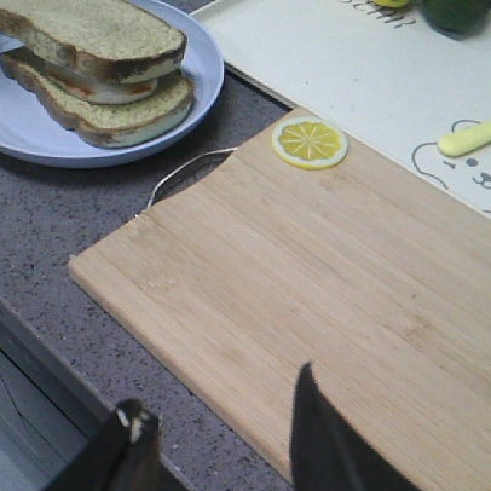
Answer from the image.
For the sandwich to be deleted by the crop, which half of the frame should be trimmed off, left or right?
Left.

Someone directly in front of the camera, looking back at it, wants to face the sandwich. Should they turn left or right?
Right.

